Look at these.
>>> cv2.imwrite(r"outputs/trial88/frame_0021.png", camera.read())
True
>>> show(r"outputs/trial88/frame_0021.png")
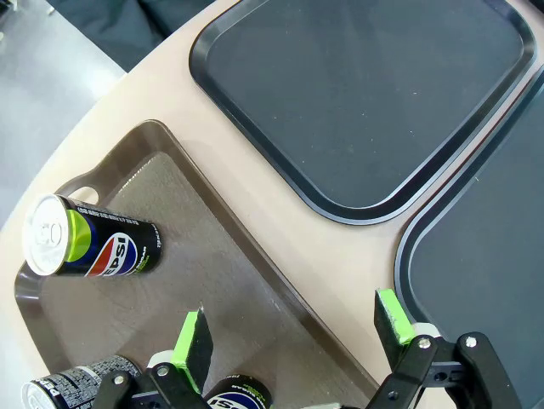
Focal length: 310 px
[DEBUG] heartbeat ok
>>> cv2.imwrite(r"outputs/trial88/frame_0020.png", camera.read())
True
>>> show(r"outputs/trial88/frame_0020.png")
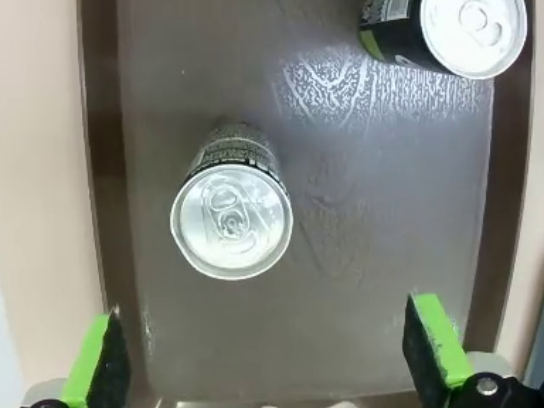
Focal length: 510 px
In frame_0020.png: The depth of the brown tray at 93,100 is 29 cm.
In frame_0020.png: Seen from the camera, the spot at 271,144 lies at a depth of 33 cm.
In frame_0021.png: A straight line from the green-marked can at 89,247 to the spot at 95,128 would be 20 cm long.
